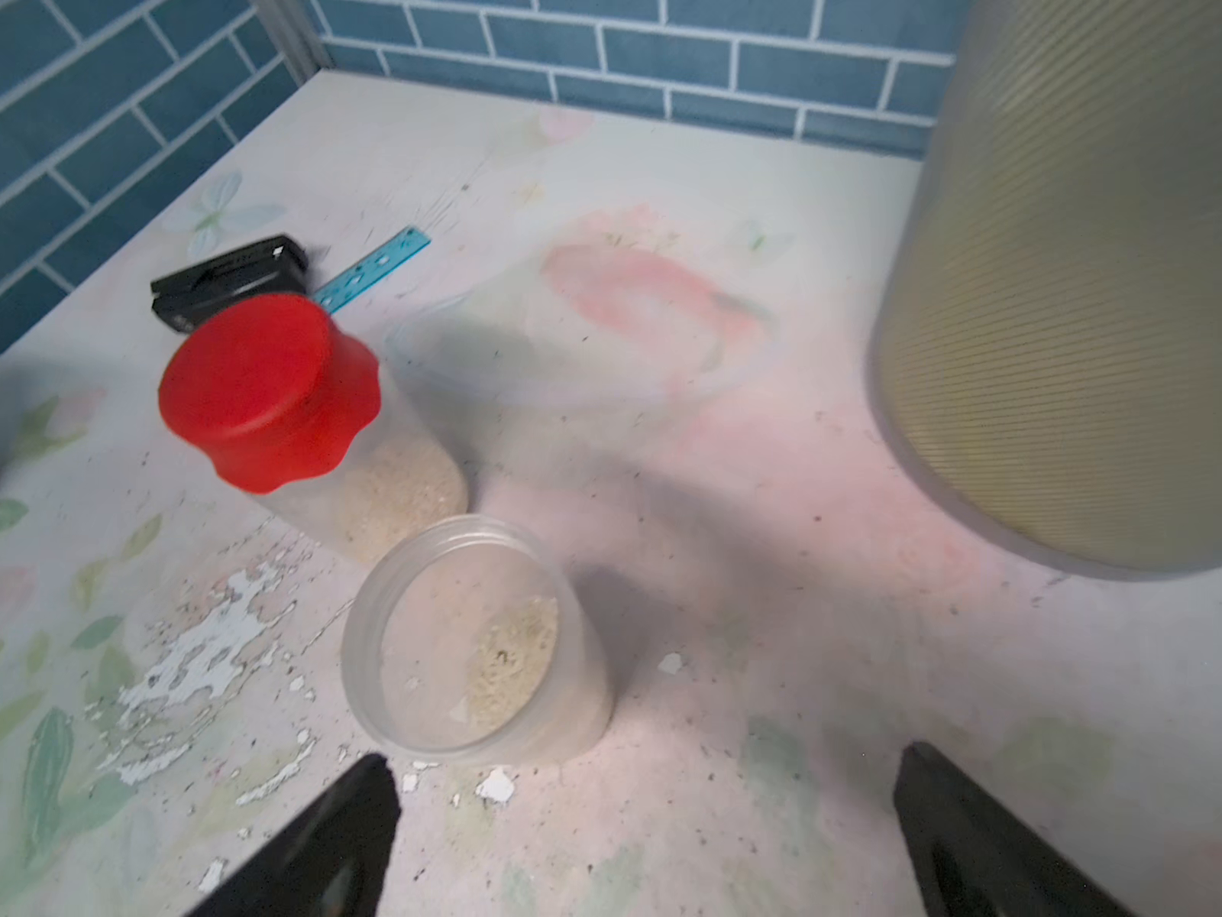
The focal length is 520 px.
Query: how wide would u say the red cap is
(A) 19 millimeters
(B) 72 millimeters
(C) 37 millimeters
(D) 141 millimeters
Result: B
